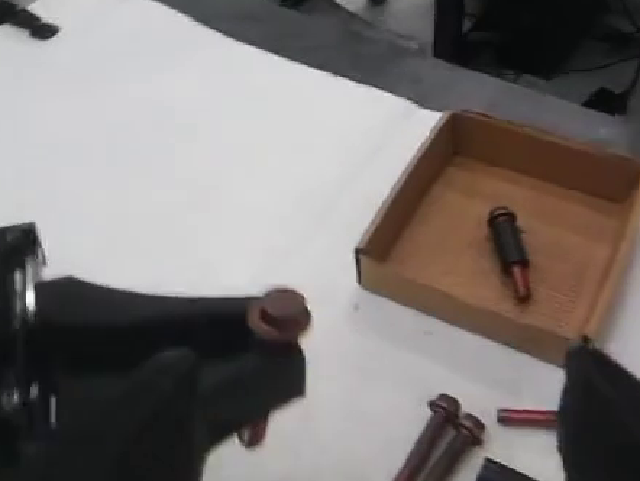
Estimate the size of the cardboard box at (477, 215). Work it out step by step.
True span ≈ 15.5 cm
Edges: (395, 184), (622, 272)
Span in the image = √((622 - 395)² + (272 - 184)²) = 243 px
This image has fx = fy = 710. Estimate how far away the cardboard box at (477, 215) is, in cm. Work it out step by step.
Distance = focal length × true span / span in the image = 710 × 15.5 / 243 = 45.3 cm
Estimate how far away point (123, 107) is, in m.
0.602
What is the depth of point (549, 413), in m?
0.408
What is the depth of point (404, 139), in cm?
57.3
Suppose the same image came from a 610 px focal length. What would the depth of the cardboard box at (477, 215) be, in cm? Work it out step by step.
Distance = focal length × true span / span in the image = 610 × 15.5 / 243 = 38.9 cm
